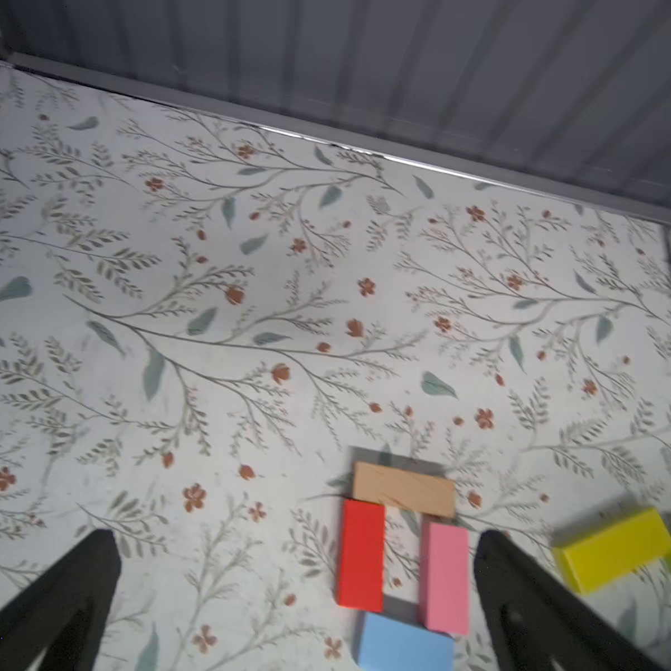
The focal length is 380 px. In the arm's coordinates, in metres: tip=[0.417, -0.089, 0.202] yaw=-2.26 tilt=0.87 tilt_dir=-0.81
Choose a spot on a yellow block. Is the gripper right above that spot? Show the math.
Yellow block: pixel (636, 541)
Going straight down, the gripper lands at: (256, 518)
Error right in the picture ≈ 0.280 m
Error up in the picture ≈ -0.016 m
Picture right, in the arm's axes = (cos(yaw), sin(yaw)) = (cos(-2.26), sin(-2.26)) = (-0.636, -0.772)
Picture up, in the arm's axes = (-sin(yaw), cos(yaw)) = (0.772, -0.636)
Move = error right · picture right + error up · picture up = 0.280 · (-0.636, -0.772) + (-0.016) · (0.772, -0.636) = (-0.190, -0.206) m
Target = tip + move = (0.417, -0.089) + (-0.190, -0.206) = (0.227, -0.295) m
Length of the move = √((-0.190)² + (-0.206)²) = 0.280 m
Lined up (within 0.02 m)? 0.280 ≥ 0.02, so no
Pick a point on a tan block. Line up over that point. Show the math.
Tan block: pixel (386, 485)
Going straight down, the gripper lands at: (256, 518)
Error right in the picture ≈ 0.091 m
Error up in the picture ≈ 0.019 m
Picture right, in the arm's axes = (cos(yaw), sin(yaw)) = (cos(-2.26), sin(-2.26)) = (-0.636, -0.772)
Picture up, in the arm's axes = (-sin(yaw), cos(yaw)) = (0.772, -0.636)
Move = error right · picture right + error up · picture up = 0.091 · (-0.636, -0.772) + 0.019 · (0.772, -0.636) = (-0.043, -0.082) m
Target = tip + move = (0.417, -0.089) + (-0.043, -0.082) = (0.374, -0.171) m
Length of the move = √((-0.043)² + (-0.082)²) = 0.093 m
Lined up before the move (within 0.02 m)? 0.093 ≥ 0.02, so no
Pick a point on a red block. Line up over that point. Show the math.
Red block: pixel (359, 585)
Going straight down, the gripper lands at: (256, 518)
Error right in the picture ≈ 0.067 m
Error up in the picture ≈ -0.038 m
Picture right, in the arm's axes = (cos(yaw), sin(yaw)) = (cos(-2.26), sin(-2.26)) = (-0.636, -0.772)
Picture up, in the arm's axes = (-sin(yaw), cos(yaw)) = (0.772, -0.636)
Move = error right · picture right + error up · picture up = 0.067 · (-0.636, -0.772) + (-0.038) · (0.772, -0.636) = (-0.072, -0.028) m
Target = tip + move = (0.417, -0.089) + (-0.072, -0.028) = (0.345, -0.117) m
Length of the move = √((-0.072)² + (-0.028)²) = 0.077 m
Lined up before the move (within 0.02 m)? 0.077 ≥ 0.02, so no
